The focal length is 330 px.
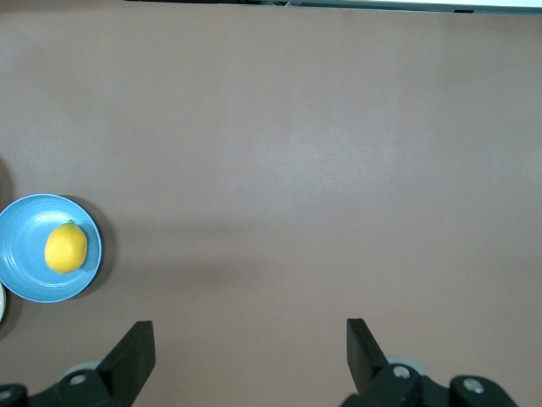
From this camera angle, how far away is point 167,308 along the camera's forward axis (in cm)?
62.3

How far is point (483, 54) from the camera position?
0.613 m

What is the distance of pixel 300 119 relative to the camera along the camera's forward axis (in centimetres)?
61.2

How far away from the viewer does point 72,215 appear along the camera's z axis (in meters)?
0.600

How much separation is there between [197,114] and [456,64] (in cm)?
49.7

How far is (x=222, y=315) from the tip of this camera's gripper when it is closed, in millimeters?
494

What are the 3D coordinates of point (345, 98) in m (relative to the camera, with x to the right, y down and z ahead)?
(0.135, -0.198, 0.612)

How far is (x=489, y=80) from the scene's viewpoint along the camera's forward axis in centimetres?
61.6

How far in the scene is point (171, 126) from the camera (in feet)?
1.995

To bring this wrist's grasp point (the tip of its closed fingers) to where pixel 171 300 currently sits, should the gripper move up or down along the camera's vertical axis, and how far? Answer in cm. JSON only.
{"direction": "down", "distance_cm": 12.3}

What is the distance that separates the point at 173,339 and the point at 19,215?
36.2cm

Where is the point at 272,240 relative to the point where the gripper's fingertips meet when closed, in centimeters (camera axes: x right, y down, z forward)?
(0.9, 0.7, 45.8)

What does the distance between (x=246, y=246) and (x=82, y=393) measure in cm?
52.6

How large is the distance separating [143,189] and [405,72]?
1.765 ft

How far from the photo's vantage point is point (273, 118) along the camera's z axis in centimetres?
61.1

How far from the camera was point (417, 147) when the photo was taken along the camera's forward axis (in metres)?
0.620

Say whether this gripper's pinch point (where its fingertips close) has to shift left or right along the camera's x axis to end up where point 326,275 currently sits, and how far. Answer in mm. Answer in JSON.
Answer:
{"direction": "right", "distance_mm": 113}

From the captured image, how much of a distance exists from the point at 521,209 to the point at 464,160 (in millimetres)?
149

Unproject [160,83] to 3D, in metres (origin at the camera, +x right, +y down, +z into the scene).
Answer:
(-0.209, -0.225, 0.604)

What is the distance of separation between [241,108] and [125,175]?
9.85 inches

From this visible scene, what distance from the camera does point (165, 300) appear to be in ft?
2.043

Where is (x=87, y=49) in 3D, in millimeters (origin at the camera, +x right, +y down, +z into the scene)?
(-342, -286, 598)
